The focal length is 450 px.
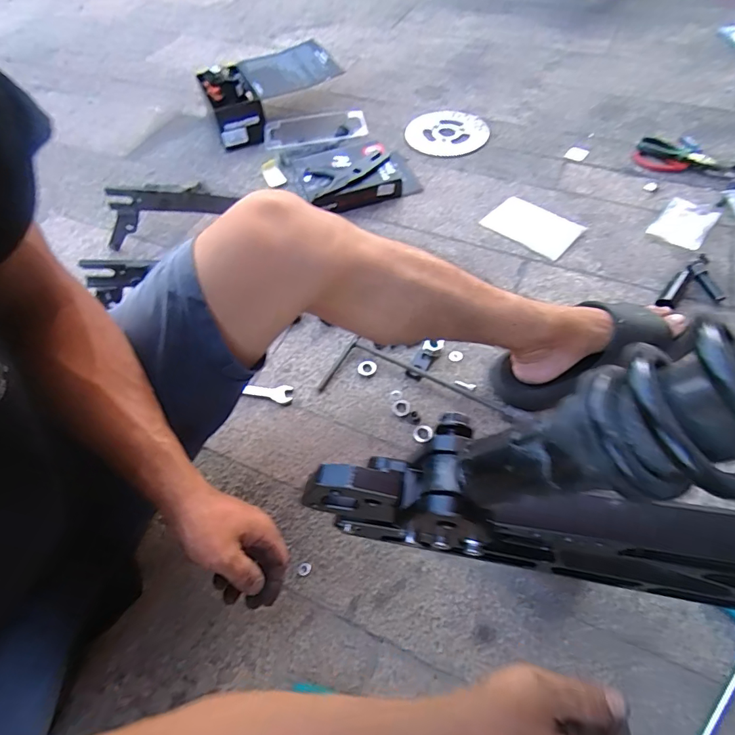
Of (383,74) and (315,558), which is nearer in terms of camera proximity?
(315,558)

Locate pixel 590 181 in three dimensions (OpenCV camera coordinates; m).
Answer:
(0.415, -0.345, 0.834)

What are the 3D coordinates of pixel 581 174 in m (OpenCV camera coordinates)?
(0.404, -0.366, 0.851)

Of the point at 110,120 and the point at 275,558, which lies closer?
the point at 275,558

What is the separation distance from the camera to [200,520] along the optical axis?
0.375 m

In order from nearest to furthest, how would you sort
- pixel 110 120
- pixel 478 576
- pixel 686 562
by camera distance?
pixel 686 562, pixel 478 576, pixel 110 120

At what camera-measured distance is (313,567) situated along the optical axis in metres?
0.496

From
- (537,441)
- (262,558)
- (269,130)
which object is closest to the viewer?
(537,441)

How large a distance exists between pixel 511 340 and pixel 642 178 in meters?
0.544

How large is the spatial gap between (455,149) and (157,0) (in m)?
1.265

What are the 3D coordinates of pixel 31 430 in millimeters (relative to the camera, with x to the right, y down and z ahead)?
(-235, 44, 314)

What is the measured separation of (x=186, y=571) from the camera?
50.4cm

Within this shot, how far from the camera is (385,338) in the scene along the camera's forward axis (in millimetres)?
493

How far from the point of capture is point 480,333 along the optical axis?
0.524 metres

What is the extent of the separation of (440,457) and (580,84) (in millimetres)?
1155

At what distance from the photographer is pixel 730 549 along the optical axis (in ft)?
0.683

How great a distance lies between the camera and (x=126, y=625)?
1.556ft

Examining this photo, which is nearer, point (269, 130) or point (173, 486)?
point (173, 486)

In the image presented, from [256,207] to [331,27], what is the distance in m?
1.169

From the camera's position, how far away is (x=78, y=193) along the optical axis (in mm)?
885

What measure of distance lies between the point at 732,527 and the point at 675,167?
2.827 feet

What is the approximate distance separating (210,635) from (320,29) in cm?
141.5

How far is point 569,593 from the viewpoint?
466mm
